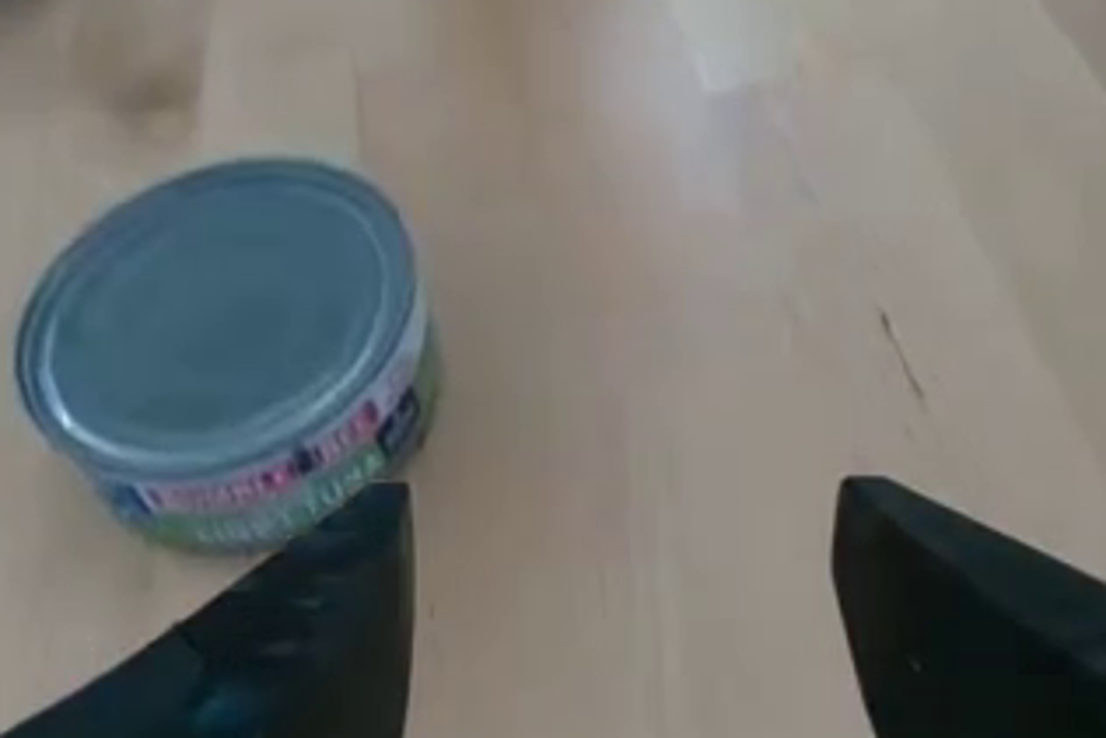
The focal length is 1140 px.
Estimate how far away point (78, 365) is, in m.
0.232
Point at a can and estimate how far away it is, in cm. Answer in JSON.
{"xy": [225, 358], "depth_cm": 22.9}
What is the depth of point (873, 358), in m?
0.244
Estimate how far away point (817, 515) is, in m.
0.222
